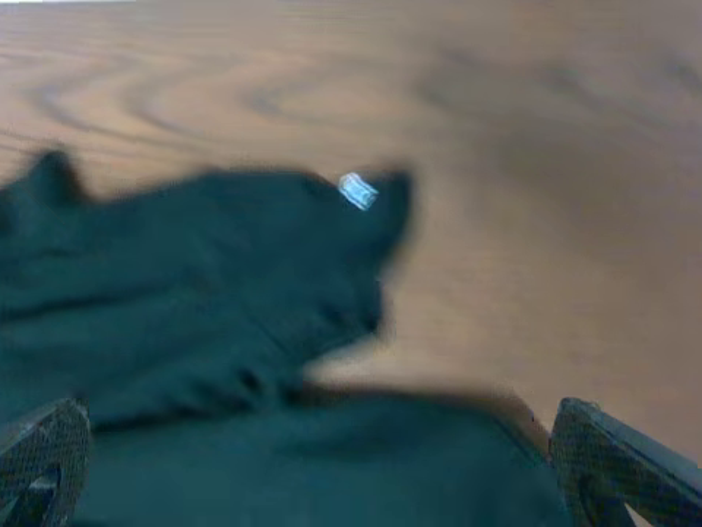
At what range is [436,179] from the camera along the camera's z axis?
344 millimetres

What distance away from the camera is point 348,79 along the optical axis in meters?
0.365

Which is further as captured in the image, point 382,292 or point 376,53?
point 376,53

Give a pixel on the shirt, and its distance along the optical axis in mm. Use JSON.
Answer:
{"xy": [149, 309], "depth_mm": 347}

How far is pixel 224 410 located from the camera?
329 mm

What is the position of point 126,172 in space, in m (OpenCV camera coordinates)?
(-0.181, -0.074, 0.371)

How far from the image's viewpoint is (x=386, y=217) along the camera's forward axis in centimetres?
34.2

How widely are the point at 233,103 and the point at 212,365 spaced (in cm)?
20.4

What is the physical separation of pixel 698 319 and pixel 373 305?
203 millimetres

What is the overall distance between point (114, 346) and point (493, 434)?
0.901ft

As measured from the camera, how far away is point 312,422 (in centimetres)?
32.2

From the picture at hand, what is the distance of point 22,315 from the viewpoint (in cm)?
35.7

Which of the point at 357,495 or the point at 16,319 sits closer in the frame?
the point at 357,495

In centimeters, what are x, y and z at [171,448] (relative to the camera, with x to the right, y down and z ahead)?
(-12.7, 13.1, 32.8)

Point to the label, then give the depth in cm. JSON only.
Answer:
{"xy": [356, 192], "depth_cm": 34.7}

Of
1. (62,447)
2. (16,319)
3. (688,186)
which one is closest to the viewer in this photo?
(62,447)

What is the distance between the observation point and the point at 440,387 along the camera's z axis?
318 millimetres

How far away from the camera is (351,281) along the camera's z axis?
336mm

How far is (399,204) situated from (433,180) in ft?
0.096
